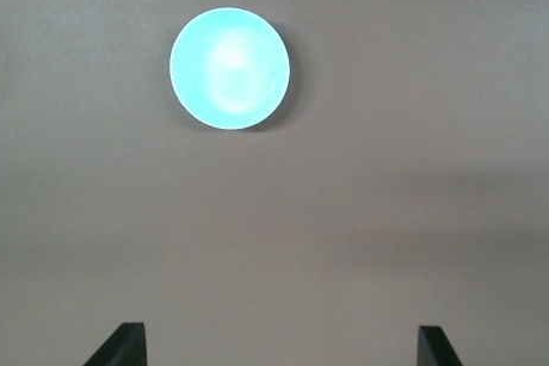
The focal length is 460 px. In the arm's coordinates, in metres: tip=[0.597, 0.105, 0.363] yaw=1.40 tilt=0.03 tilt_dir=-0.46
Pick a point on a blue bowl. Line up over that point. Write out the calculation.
Blue bowl: at (228, 67)
Going straight down, the gripper lands at: (307, 175)
Offset right in the picture ≈ -0.083 m
Offset up in the picture ≈ 0.121 m
Picture right, in the arm's axes = (cos(yaw), sin(yaw)) = (cos(1.40), sin(1.40)) = (0.170, 0.985)
Picture up, in the arm's axes = (-sin(yaw), cos(yaw)) = (-0.985, 0.170)
Move = offset right * picture right + offset up * picture up = -0.083 * (0.170, 0.985) + 0.121 * (-0.985, 0.170) = (-0.133, -0.061) m
New position = tip + move = (0.597, 0.105) + (-0.133, -0.061) = (0.464, 0.044) m
Distance to move = sqrt((-0.133)^2 + (-0.061)^2) = 0.146 m
Lined up before the move (within 0.02 m)? 0.146 >= 0.02, so no
